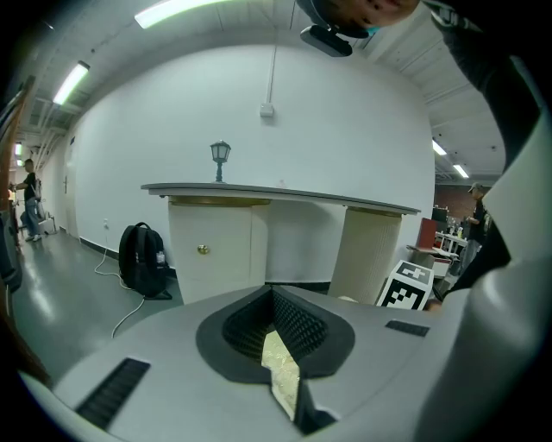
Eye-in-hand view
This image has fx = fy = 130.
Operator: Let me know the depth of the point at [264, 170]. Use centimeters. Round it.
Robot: 83 centimeters
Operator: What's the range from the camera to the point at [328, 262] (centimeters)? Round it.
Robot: 96 centimeters
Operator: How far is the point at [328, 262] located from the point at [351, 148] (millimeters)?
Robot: 907 millimeters
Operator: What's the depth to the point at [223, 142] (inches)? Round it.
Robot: 17 inches
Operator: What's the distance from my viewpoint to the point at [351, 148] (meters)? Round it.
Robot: 0.82 meters
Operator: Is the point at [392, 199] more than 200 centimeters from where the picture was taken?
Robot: no
